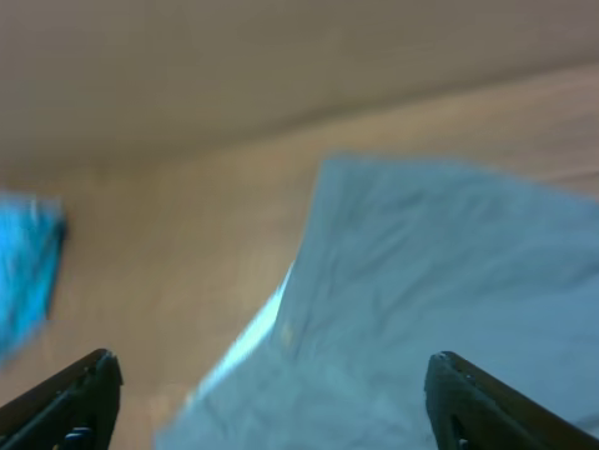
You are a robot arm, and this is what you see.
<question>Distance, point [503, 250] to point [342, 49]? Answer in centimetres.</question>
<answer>31.5</answer>
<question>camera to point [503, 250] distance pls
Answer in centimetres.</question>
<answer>47.5</answer>
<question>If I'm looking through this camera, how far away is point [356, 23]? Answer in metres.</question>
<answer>0.497</answer>
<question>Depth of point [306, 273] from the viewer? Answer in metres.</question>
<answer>0.519</answer>
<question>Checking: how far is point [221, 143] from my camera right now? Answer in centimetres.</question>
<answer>65.2</answer>
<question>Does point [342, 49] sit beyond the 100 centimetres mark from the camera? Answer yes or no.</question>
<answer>no</answer>
